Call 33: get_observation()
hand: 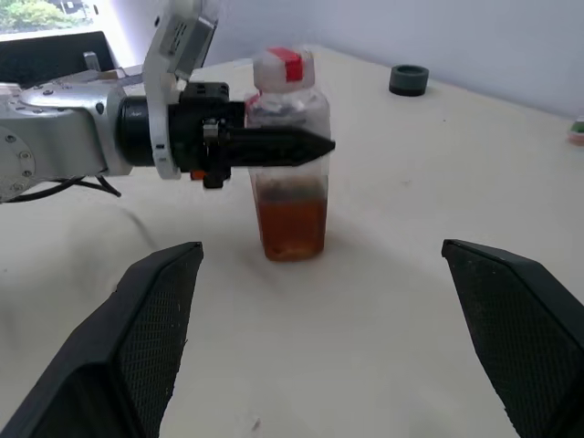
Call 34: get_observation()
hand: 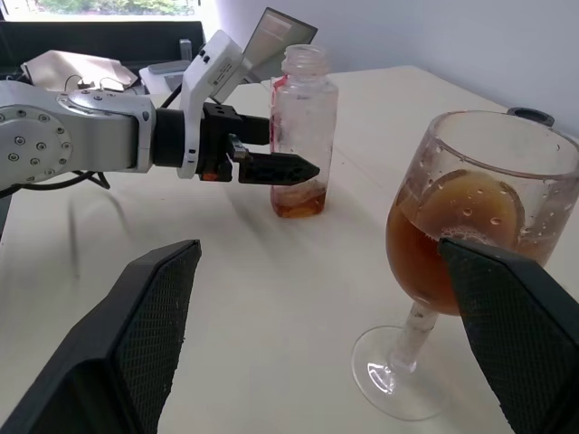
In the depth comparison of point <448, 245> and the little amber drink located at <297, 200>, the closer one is point <448, 245>.
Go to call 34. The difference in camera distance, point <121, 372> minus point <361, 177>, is -37.5 cm.
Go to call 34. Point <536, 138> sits 14.9 cm from the camera.
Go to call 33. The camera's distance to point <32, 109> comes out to 22.0 cm.
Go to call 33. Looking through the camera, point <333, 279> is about 29.4 cm away.
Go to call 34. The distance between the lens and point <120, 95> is 29.0 cm.
